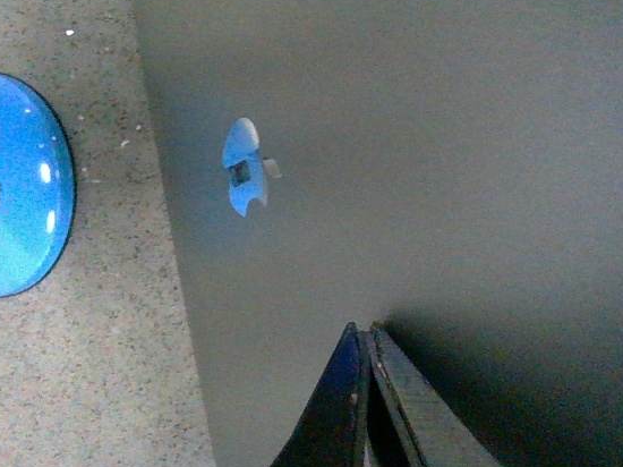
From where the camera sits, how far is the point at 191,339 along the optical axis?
24.0cm

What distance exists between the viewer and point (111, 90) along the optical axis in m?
0.252

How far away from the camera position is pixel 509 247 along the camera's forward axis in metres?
0.075

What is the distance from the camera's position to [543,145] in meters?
0.069

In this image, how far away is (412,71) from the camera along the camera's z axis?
8.5 centimetres

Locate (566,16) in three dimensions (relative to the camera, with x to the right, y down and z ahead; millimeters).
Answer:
(36, -31, 64)

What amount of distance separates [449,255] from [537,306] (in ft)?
0.059

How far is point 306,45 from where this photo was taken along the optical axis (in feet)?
0.356

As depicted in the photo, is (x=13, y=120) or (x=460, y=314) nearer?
(x=460, y=314)

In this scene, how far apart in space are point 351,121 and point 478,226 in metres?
0.037

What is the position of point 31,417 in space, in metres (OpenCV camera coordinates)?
(-0.178, 0.117, 0.284)

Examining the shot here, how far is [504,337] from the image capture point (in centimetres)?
7.8

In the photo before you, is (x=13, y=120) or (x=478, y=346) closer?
(x=478, y=346)

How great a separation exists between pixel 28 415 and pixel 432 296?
0.988ft

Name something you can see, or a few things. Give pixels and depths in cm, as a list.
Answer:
- round blue disc [6,186]: 24.9 cm

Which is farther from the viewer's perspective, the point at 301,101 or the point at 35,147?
the point at 35,147

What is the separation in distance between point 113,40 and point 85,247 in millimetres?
117

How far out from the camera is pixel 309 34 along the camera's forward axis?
4.19 inches
